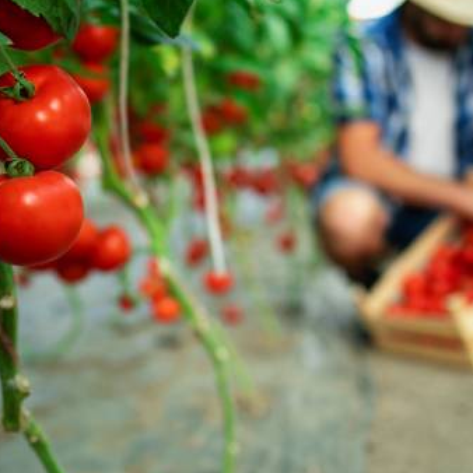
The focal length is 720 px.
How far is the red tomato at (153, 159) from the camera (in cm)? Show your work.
Edge pixels: (133, 159), (169, 159)
Physical span ≈ 8.3 cm
Span in the image = 169 − 133 = 36 px
Depth = focal length × physical span / span in the image = 720 × 8.3 / 36 = 166.0 cm
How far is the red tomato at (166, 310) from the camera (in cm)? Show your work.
Edge pixels: (151, 308), (180, 308)
Physical span ≈ 6.8 cm
Span in the image = 180 − 151 = 29 px
Depth = focal length × physical span / span in the image = 720 × 6.8 / 29 = 168.8 cm
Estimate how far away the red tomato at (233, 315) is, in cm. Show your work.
Edge pixels: (220, 314), (243, 314)
Physical span ≈ 7.7 cm
Span in the image = 243 − 220 = 23 px
Depth = focal length × physical span / span in the image = 720 × 7.7 / 23 = 241.0 cm
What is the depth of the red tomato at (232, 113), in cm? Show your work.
Edge pixels: (218, 111), (246, 111)
Physical span ≈ 7.6 cm
Span in the image = 246 − 218 = 28 px
Depth = focal length × physical span / span in the image = 720 × 7.6 / 28 = 195.4 cm
